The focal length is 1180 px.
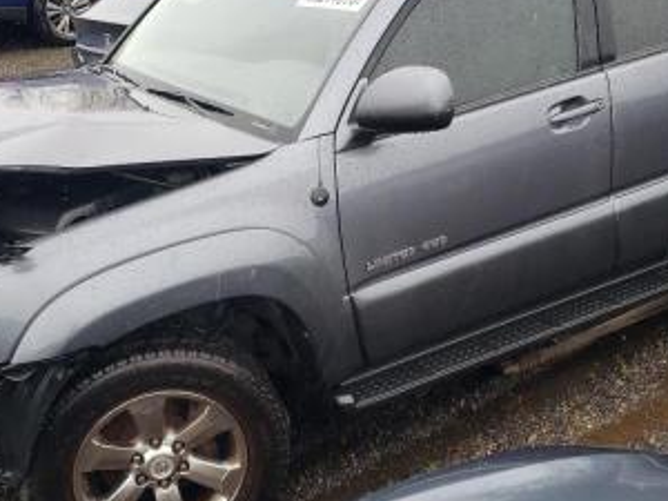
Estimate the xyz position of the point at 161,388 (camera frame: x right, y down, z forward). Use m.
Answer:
(-0.49, 0.39, 3.33)

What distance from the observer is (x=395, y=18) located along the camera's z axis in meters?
3.72

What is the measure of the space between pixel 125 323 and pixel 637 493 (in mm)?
1461

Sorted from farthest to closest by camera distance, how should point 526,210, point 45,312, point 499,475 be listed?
1. point 526,210
2. point 45,312
3. point 499,475

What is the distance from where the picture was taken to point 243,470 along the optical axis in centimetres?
353

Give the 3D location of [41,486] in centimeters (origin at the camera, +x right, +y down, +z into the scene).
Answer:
(-81, 66, 328)

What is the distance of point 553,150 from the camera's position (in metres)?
3.95

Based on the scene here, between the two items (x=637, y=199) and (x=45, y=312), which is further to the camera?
(x=637, y=199)

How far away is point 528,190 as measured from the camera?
3921 mm

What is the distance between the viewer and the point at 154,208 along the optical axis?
334 centimetres

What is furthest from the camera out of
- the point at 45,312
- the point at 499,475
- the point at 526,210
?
the point at 526,210

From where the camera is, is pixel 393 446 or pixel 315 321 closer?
pixel 315 321

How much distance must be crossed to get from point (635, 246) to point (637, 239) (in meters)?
0.03

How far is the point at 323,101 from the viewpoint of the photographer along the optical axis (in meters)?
3.61

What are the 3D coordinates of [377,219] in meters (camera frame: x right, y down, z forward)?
(0.13, -0.10, 3.61)

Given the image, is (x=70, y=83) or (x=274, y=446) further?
(x=70, y=83)

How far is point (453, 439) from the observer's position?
422 cm

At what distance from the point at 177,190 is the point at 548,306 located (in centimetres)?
146

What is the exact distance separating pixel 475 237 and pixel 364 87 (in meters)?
0.63

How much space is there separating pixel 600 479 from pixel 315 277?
1.28m

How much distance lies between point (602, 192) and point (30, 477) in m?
2.14

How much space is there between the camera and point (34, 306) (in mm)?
3117

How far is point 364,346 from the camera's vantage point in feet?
12.0
